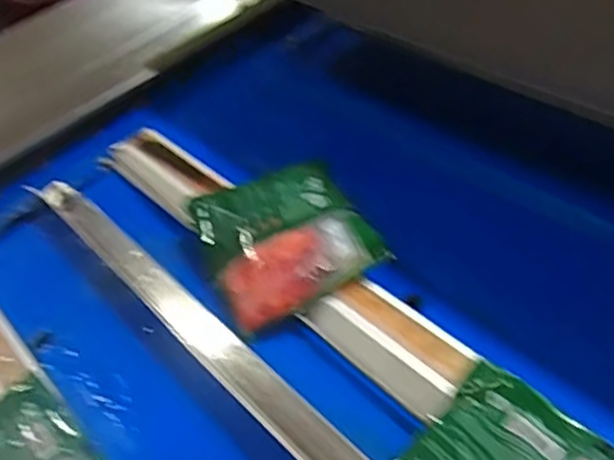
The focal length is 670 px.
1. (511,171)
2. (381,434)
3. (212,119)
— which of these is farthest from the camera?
(212,119)

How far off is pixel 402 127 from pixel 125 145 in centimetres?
27.8

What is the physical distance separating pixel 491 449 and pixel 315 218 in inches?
8.49

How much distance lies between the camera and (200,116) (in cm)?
73.5

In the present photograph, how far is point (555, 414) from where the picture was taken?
1.335ft

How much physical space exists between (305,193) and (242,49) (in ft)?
0.89

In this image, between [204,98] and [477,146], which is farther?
[204,98]

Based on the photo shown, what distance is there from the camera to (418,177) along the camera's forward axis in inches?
25.14

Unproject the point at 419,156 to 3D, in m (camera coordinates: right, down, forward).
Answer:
(0.108, -0.070, 0.646)

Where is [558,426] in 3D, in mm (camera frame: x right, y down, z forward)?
(150, 117, 402)

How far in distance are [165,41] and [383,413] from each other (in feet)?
1.62

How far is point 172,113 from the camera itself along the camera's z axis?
2.433 feet

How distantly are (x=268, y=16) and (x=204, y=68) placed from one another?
0.321 ft

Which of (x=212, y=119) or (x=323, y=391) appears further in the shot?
(x=212, y=119)

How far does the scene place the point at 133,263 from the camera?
0.60 metres

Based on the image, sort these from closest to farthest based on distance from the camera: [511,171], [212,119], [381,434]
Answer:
[381,434] < [511,171] < [212,119]

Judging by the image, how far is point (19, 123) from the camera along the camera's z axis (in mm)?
707

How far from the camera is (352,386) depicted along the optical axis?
1.629 ft

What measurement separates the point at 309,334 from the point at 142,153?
0.29 m

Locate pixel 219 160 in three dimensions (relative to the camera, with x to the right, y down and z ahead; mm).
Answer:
(-92, -73, 703)

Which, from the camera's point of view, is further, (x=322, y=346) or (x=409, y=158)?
(x=409, y=158)

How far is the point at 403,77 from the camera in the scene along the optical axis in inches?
26.44

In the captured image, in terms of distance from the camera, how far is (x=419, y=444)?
1.305ft
